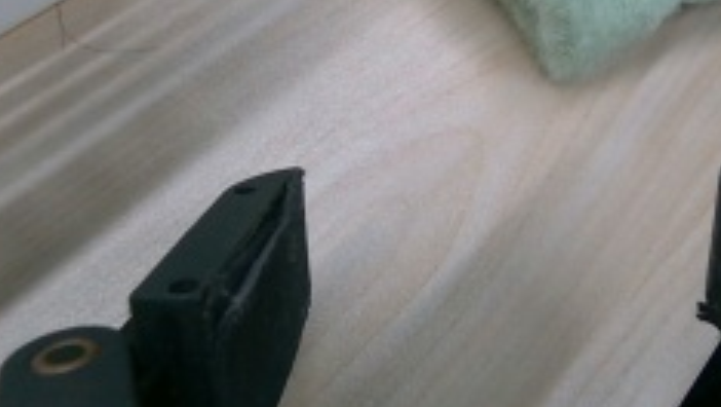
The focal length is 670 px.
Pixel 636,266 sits 13 cm from the camera.
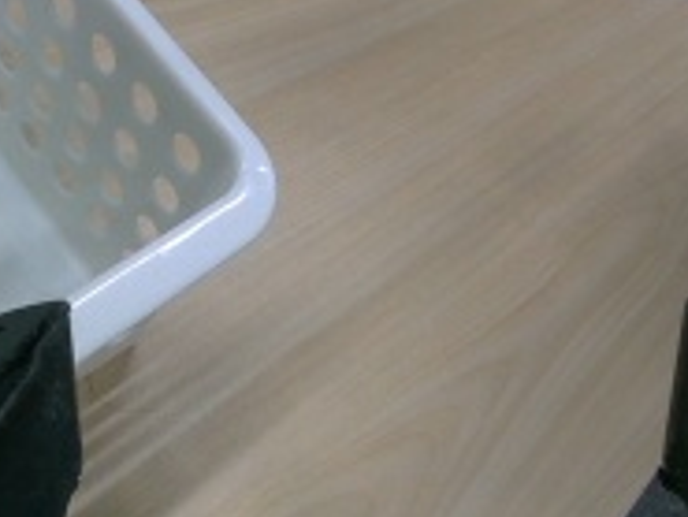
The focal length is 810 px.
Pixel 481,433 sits 26 cm from the camera.
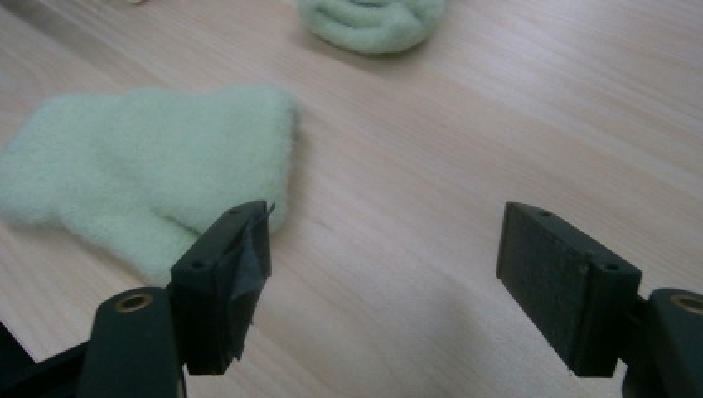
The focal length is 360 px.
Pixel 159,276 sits 12 cm from the camera.
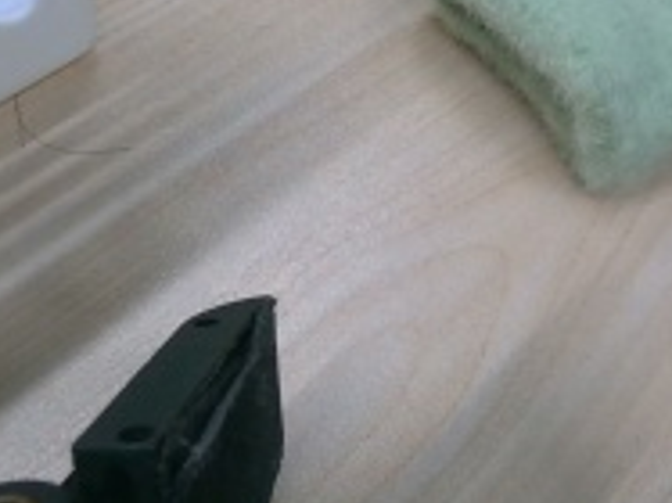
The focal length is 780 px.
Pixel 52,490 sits 7 cm from the camera.
